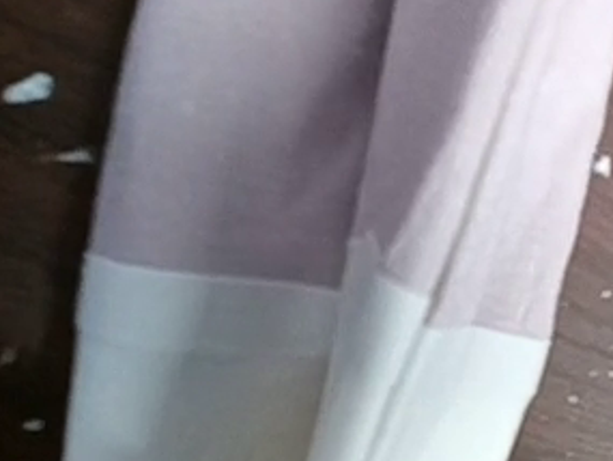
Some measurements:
The nearer to the camera, of the spot at [562, 149] and the spot at [140, 270], is the spot at [140, 270].
The nearer to the camera, of the spot at [153, 343] and the spot at [534, 360], is the spot at [153, 343].
As the crow flies, the spot at [562, 149] to the spot at [534, 360] is 0.041 m.
Along the camera's viewing axis, the spot at [448, 7] is 0.105 m out.
The spot at [196, 341] has a depth from the camera of 0.094 m.
